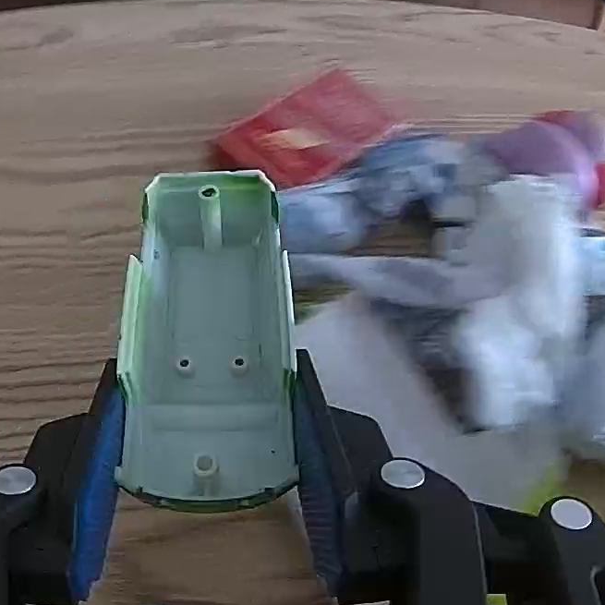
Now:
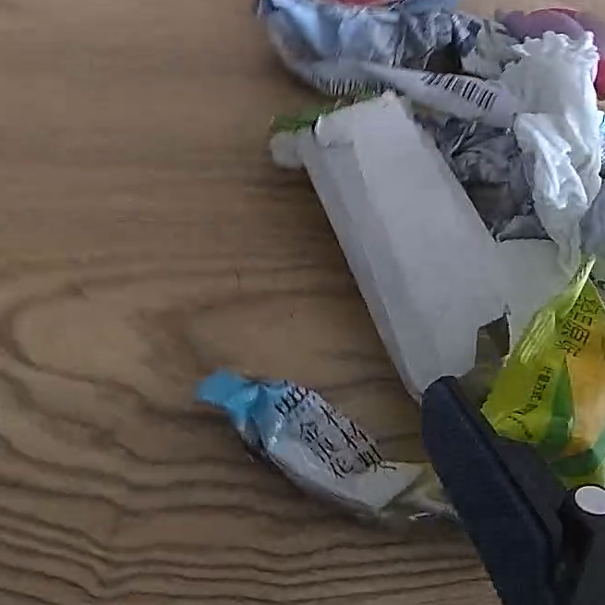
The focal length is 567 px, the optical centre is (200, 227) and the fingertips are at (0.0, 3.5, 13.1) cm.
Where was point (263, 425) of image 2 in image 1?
out of view
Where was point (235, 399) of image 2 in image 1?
out of view
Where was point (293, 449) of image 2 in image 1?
out of view
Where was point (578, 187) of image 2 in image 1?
[538, 385]
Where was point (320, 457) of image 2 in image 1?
out of view
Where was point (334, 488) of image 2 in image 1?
out of view
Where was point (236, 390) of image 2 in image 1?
out of view
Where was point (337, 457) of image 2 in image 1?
out of view
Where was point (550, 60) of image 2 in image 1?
[518, 214]
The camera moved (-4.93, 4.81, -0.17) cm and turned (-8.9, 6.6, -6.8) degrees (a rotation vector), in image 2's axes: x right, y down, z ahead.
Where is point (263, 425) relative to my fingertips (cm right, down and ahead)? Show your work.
Same point in image 1: out of view, so can't triangulate
Estimated depth ≈ 14.4 cm
Right of the camera ≈ 1.7 cm
Down from the camera ≈ 5.3 cm
From the fingertips = (right, down, depth) − fingertips = (1.7, 5.3, 14.4) − (0.0, 3.5, 13.1) = (1.7, 1.8, 1.3) cm
Would the fingertips close on that exact spot? no
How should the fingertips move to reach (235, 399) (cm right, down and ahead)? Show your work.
Same point in image 1: out of view, so can't triangulate
Estimated depth ≈ 14.5 cm
Right of the camera ≈ 0.9 cm
Down from the camera ≈ 4.6 cm
From the fingertips = (right, down, depth) − fingertips = (0.9, 4.6, 14.5) − (0.0, 3.5, 13.1) = (0.9, 1.1, 1.4) cm
Would the fingertips close on that exact spot? maybe
